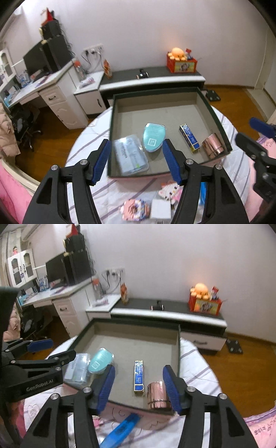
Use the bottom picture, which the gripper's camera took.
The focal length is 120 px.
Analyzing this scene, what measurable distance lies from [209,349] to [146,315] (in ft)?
2.54

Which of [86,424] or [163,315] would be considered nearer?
[86,424]

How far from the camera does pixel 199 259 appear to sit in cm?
85.6

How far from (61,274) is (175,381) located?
1.70 meters

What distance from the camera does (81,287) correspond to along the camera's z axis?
1038 mm

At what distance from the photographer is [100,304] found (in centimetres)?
119.3

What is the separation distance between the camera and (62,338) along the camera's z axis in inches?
59.76

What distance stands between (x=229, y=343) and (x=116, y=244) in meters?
1.83

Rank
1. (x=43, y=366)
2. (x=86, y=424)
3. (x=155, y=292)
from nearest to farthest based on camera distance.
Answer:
(x=86, y=424) < (x=43, y=366) < (x=155, y=292)

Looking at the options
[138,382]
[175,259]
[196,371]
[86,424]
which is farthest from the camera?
[175,259]

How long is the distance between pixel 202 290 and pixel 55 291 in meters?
1.58

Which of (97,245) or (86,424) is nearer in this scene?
(86,424)

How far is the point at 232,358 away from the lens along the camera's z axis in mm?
1024

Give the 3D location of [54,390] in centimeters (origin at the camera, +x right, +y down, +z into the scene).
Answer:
(-22.8, 14.8, 22.7)

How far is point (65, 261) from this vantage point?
83.0cm

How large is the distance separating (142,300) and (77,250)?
943 millimetres

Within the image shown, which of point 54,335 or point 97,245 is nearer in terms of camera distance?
point 97,245

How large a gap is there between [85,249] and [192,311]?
136.8 centimetres

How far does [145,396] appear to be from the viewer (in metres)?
0.22

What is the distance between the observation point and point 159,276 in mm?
1110

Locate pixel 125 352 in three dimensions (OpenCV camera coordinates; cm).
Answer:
(-3.5, 4.5, 32.1)

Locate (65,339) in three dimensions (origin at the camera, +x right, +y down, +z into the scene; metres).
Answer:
(-1.090, 0.041, 1.502)

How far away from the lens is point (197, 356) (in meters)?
0.29
